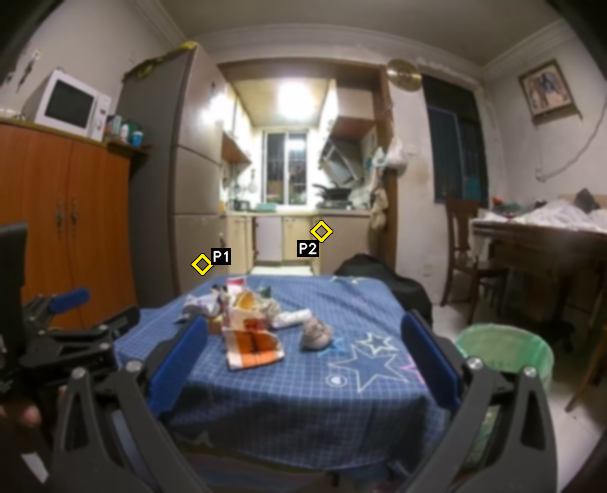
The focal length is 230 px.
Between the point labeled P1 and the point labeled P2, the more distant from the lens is the point labeled P2.
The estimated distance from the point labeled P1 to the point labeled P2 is 1.04 m.
